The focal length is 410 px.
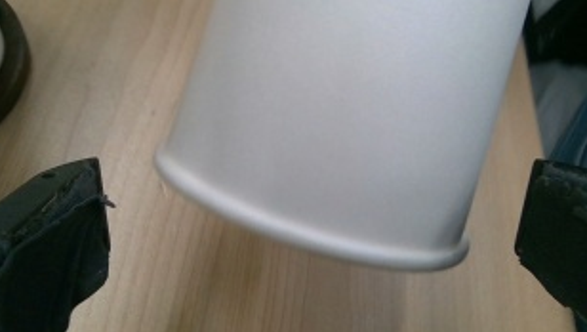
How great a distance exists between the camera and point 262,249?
0.18 m

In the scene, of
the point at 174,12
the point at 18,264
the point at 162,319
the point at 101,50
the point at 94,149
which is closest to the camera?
the point at 18,264

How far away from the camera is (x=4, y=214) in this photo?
6.1 centimetres

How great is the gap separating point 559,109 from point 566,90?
0.66 inches

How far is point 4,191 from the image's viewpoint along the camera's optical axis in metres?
0.16

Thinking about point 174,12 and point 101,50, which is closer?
point 101,50

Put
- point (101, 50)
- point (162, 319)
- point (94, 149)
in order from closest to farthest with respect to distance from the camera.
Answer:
point (162, 319) → point (94, 149) → point (101, 50)

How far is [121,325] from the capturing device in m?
0.15

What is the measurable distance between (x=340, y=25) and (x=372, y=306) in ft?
0.47

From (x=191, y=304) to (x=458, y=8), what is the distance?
142mm

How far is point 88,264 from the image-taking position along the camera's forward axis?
0.07 meters

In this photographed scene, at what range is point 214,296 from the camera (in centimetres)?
16.9

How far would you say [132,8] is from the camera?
0.22 m

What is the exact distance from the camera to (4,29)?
18.3 centimetres

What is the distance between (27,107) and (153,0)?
9.2 cm

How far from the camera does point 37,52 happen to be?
195 millimetres

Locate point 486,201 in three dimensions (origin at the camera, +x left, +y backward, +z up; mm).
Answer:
(-103, -226, -19)

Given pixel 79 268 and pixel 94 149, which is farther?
pixel 94 149

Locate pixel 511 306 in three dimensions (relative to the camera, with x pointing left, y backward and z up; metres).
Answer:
(-0.104, -0.203, -0.067)

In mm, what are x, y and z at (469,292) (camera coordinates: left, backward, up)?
(-83, -200, -60)

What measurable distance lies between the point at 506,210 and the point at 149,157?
7.32 inches

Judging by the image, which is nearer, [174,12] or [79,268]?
[79,268]
